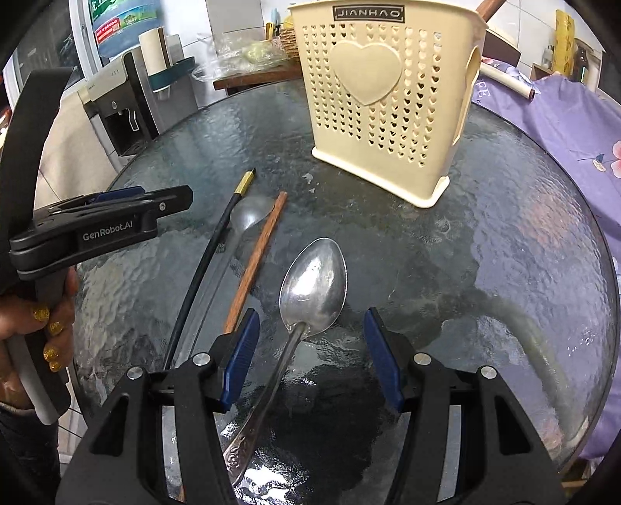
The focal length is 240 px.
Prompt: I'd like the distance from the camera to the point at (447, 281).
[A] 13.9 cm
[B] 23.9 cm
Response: A

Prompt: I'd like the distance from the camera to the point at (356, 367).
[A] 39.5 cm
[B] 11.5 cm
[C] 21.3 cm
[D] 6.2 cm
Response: B

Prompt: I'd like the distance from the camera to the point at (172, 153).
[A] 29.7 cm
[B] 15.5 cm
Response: A

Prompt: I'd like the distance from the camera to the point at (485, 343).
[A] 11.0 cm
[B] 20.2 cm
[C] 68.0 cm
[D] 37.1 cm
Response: A

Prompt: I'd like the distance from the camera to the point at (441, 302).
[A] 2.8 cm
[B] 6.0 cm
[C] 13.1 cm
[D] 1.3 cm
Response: C

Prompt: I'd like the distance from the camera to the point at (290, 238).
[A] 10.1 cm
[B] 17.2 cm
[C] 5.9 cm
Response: B

